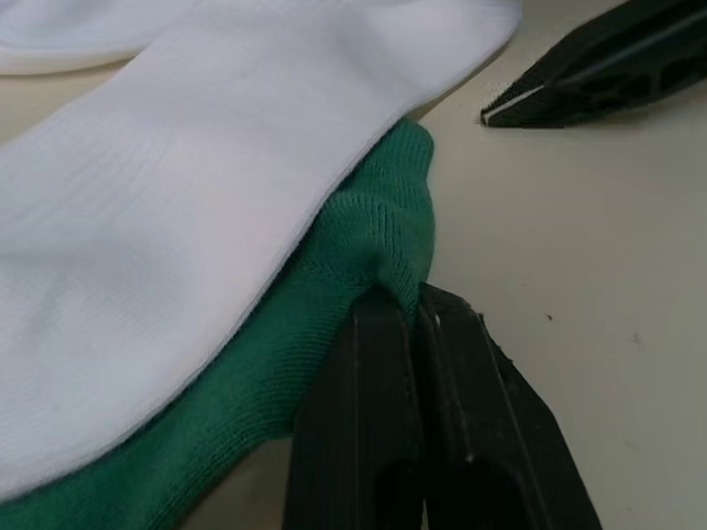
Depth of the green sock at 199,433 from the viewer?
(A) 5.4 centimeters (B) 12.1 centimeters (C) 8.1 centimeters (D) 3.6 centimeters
(C) 8.1 centimeters
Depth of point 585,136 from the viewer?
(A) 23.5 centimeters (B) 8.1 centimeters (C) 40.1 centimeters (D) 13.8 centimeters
(D) 13.8 centimeters
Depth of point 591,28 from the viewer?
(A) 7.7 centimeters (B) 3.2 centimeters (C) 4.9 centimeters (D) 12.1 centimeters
(D) 12.1 centimeters
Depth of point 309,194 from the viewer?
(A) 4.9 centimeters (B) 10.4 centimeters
(B) 10.4 centimeters
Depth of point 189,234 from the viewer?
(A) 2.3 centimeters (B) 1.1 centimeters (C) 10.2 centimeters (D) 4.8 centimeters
(C) 10.2 centimeters
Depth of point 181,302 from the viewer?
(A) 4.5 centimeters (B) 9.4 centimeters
(B) 9.4 centimeters
